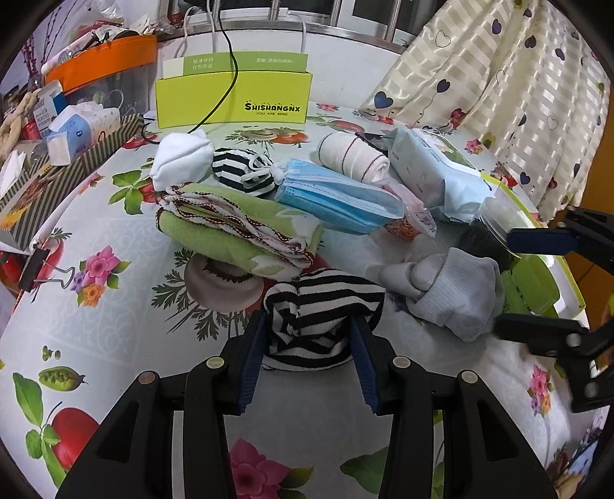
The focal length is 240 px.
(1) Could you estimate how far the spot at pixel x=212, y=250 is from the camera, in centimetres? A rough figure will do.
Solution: Somewhere near 14 centimetres.
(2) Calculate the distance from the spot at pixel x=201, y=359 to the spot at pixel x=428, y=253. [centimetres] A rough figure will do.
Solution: That's roughly 15 centimetres.
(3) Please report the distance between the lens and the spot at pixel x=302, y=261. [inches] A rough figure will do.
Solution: Close to 5 inches.
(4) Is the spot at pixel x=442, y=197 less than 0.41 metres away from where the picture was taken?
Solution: Yep.
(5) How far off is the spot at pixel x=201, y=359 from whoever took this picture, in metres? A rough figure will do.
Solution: About 0.11 metres.
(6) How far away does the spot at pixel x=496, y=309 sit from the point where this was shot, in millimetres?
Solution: It's roughly 125 millimetres from the lens.
